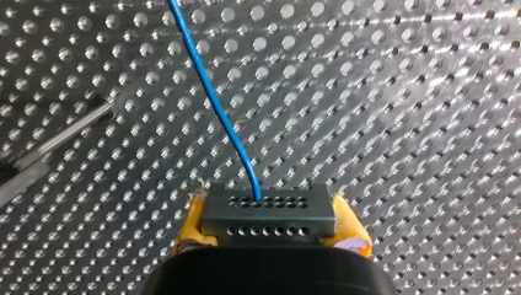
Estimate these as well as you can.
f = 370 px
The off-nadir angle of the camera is 24 deg.
